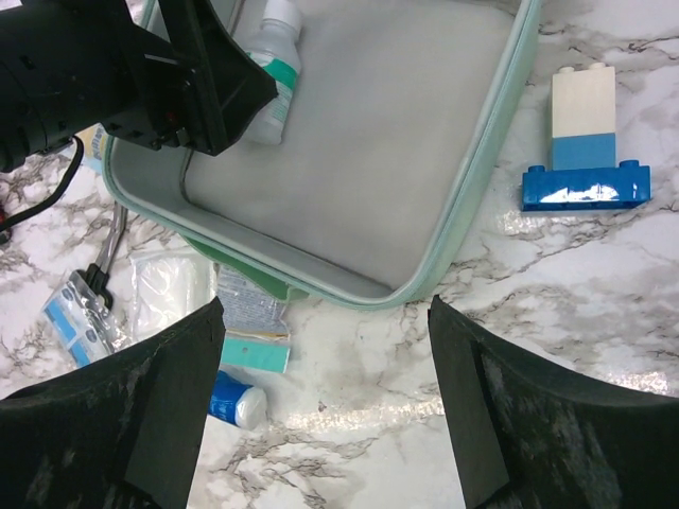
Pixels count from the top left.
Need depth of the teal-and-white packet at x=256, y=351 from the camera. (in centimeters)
33.0 centimeters
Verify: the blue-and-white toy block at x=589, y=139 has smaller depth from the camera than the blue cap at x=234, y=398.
yep
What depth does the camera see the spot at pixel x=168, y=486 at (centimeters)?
10.1 centimeters
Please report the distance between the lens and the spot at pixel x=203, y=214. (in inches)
13.1 inches
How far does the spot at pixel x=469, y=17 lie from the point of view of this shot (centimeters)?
28.7 centimeters
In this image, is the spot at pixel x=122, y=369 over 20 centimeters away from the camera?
nope
